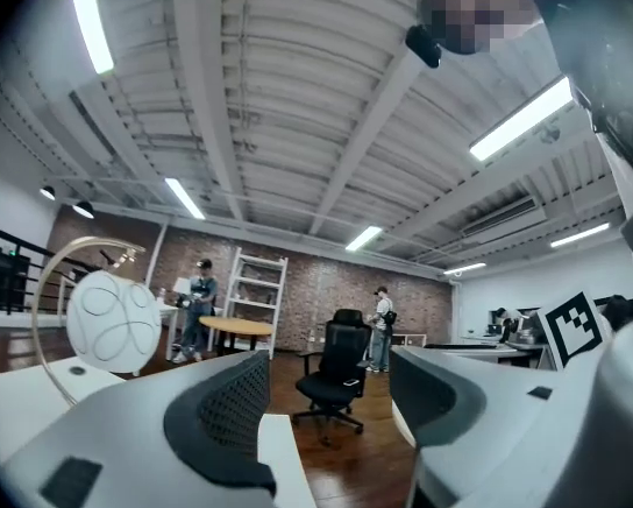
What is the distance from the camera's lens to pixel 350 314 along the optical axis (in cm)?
181.4

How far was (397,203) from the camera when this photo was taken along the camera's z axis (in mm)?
2868

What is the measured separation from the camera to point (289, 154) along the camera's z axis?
2252 mm

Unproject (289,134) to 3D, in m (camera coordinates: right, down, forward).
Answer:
(-0.355, -1.461, 1.930)

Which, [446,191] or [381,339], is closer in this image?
[446,191]

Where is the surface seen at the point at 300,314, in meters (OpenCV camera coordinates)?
(-0.385, 1.413, 4.013)

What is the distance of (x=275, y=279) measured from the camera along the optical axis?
404.8 cm

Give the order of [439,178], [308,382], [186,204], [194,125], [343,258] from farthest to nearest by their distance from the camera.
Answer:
[343,258]
[186,204]
[439,178]
[194,125]
[308,382]

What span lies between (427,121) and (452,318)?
6.34 m

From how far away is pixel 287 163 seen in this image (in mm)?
2429

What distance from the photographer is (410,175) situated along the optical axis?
2.19 m

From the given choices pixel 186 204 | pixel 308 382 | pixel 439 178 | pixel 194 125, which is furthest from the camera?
pixel 186 204

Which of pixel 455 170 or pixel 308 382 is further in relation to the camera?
pixel 455 170

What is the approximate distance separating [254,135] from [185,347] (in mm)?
3167

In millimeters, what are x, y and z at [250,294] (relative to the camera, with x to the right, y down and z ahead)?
(-1507, 905, 3858)

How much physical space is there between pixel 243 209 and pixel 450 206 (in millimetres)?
3792

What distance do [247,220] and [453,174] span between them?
4.17 m

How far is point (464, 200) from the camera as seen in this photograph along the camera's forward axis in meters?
1.97

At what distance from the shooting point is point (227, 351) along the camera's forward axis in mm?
2972

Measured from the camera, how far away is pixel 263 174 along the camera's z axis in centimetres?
270.5

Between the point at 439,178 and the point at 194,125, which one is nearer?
the point at 194,125

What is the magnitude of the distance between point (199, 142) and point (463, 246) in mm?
5508

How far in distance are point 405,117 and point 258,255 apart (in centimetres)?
385.1
